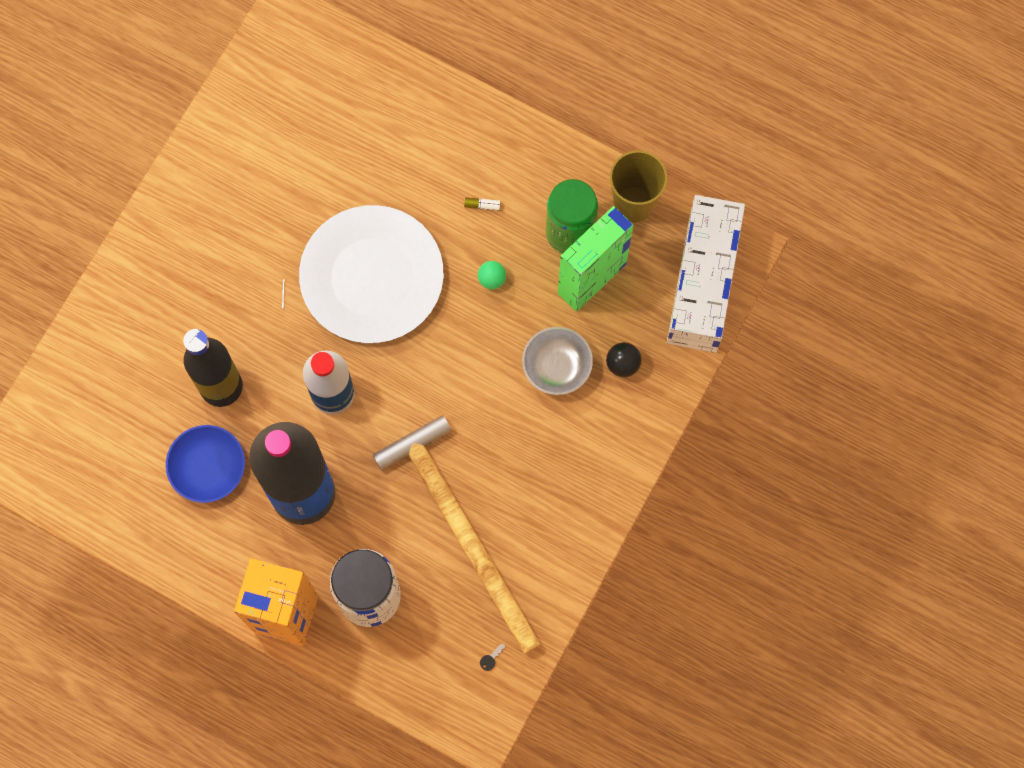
Input: In terms of distance from the camera, by what margin does the surface at [46, 128] exceed the bowl located at [205, 463] in metres?
Output: 0.85 metres
Input: Find the distance between the surface at [722, 235] and the camera. (in metres)
Output: 2.72 metres
Input: What's the z-distance of the box located at [706, 274] from the camera in metres?
Output: 2.71 metres
Input: Identify the one closer to the camera: the surface at [165, 359] or the surface at [491, 17].
Output: the surface at [165, 359]
Input: Which is farther from the spot the photo was taken from, the surface at [950, 34] or the surface at [414, 271]?
Output: the surface at [950, 34]
Input: Would you say the jar located at [570, 213] lies more than 2 metres from where the camera is?
Output: yes
Input: Find the distance between the surface at [463, 200] and the camera. (in metres)
Output: 2.81 metres
